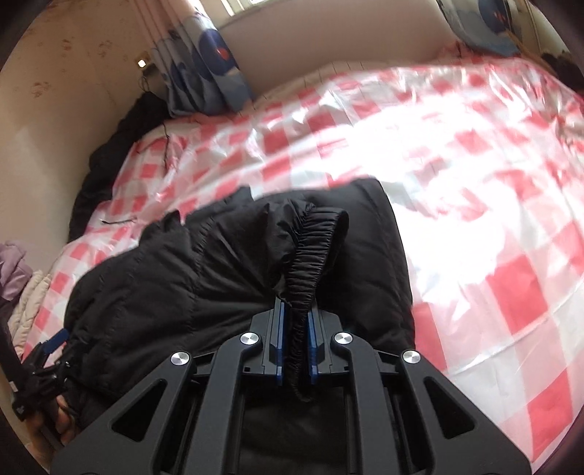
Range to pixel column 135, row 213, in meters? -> 0.619 m
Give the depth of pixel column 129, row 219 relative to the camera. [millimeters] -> 618 mm
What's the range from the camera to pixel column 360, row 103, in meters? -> 0.465 m
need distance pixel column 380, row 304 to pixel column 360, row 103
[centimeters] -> 51.4 cm
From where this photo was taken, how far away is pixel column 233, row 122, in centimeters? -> 72.3 cm
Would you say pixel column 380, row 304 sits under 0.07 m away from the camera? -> no
